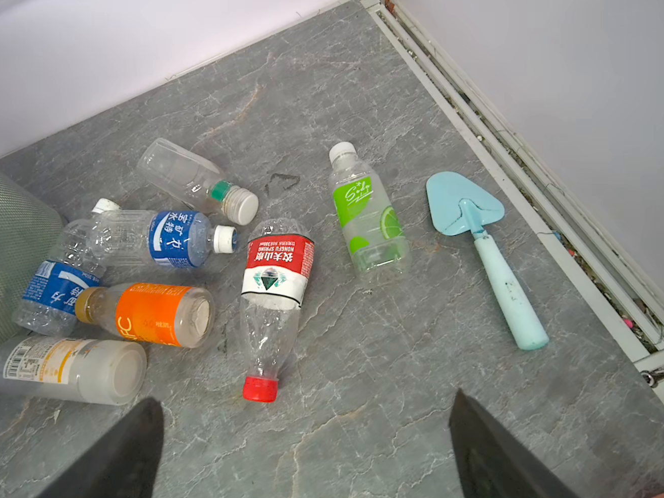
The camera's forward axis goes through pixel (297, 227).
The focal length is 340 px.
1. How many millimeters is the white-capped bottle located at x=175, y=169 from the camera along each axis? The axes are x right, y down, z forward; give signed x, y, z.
[-163, -62, 421]
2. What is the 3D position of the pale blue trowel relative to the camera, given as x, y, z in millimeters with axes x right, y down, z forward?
[165, -15, 355]
